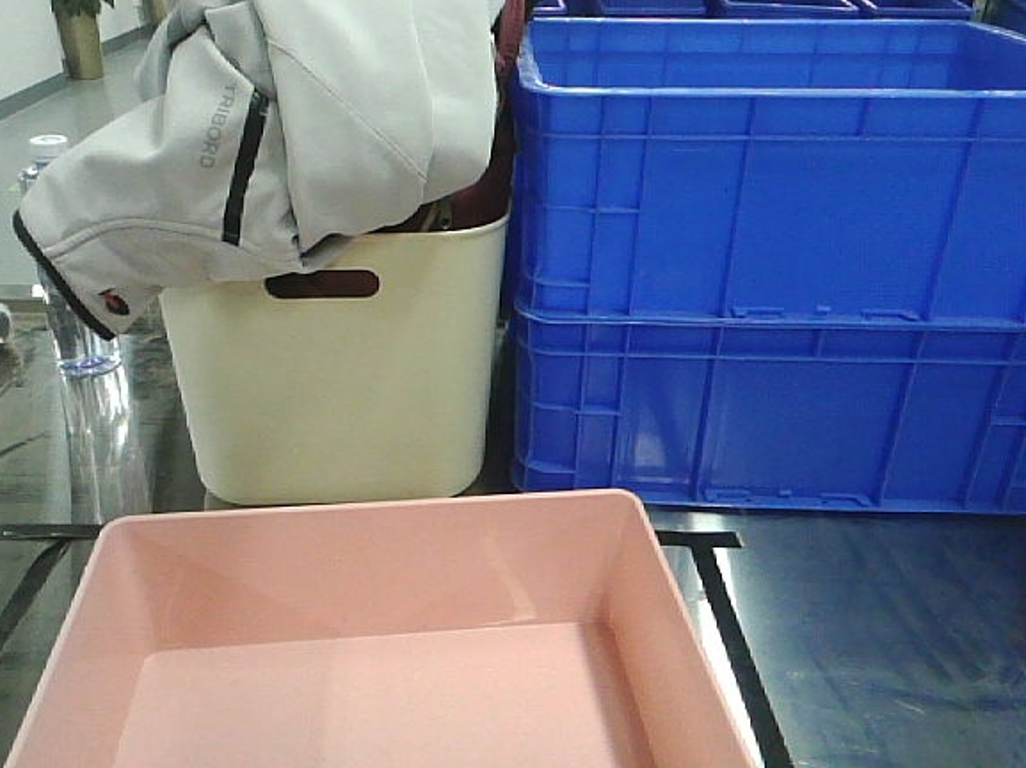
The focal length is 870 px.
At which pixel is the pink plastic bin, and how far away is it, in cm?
(555, 623), 57.4 cm
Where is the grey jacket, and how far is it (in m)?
(303, 88), 0.459 m
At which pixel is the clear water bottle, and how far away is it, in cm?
(88, 352), 87.0 cm
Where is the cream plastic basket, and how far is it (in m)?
(365, 372), 0.626 m
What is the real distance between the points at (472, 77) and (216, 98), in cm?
15.2
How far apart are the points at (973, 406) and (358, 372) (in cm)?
45.0
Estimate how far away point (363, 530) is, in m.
0.535
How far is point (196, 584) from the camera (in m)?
0.543
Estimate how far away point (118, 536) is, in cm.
51.9
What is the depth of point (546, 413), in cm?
66.1
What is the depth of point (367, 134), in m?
0.475
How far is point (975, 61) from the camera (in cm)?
76.8
